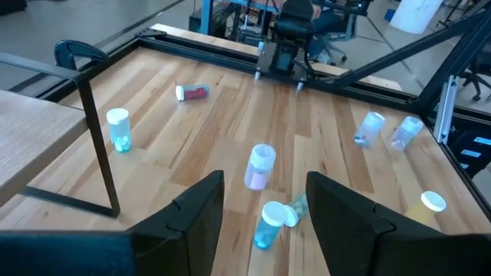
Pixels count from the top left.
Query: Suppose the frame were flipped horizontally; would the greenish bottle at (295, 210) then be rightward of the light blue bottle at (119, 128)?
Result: no
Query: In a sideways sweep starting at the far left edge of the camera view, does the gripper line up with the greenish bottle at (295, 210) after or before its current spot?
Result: after
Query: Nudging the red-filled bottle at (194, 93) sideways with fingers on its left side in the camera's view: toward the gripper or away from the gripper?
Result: toward the gripper
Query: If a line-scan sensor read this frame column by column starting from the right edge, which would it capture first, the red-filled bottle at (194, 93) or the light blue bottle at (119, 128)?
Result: the red-filled bottle
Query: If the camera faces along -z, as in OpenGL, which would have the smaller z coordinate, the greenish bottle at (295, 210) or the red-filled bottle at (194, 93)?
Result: the red-filled bottle
